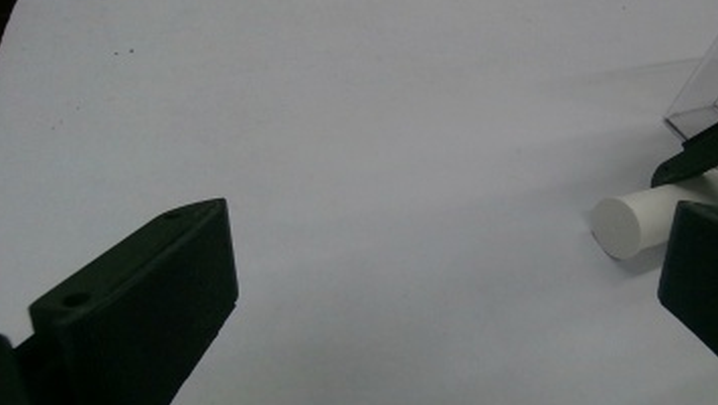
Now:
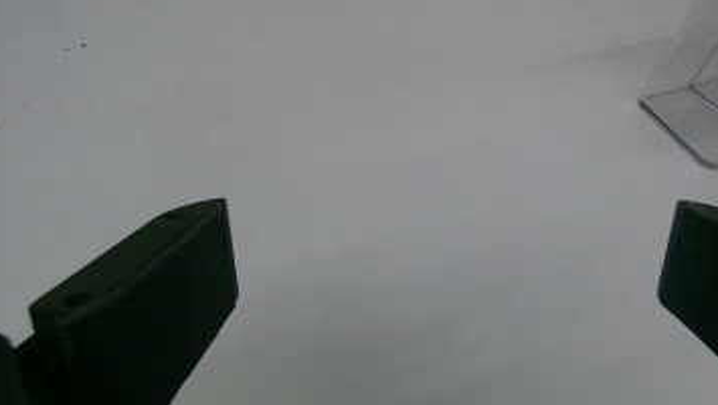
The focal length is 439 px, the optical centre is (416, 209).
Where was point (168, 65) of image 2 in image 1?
[212, 71]
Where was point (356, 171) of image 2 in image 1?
[394, 179]
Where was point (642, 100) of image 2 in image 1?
[667, 117]
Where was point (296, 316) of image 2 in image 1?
[341, 317]
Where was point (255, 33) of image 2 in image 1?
[294, 42]
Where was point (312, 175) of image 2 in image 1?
[352, 181]
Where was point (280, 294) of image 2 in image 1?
[325, 295]
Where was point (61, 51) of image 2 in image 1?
[111, 55]
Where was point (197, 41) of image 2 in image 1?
[238, 48]
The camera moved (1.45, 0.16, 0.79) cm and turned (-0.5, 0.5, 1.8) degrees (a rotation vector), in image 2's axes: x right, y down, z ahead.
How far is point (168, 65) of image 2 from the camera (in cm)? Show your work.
In image 1: (212, 71)
Lens distortion: small
With the camera's turn undone = (212, 71) rotated by (0.5, -0.5, -1.8) degrees = (202, 73)
Parallax in x = 202 - 168 = 34 px
Pixels from centre = 202 - 416 = -214 px
Depth = (focal length * move right - pixels from centre * move ahead) / parallax = (439 * 1.45 - (-214) * 0.79) / 34 = (636.55 - (-169.06)) / 34 = 805.61 / 34 = 23.7 cm
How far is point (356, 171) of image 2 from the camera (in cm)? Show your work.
In image 1: (394, 179)
Lens distortion: small
With the camera's turn undone = (394, 179) rotated by (0.5, -0.5, -1.8) degrees = (389, 176)
Parallax in x = 389 - 356 = 33 px
Pixels from centre = 389 - 416 = -27 px
Depth = (focal length * move right - pixels from centre * move ahead) / parallax = (439 * 1.45 - (-27) * 0.79) / 33 = (636.55 - (-21.33)) / 33 = 657.88 / 33 = 19.9 cm
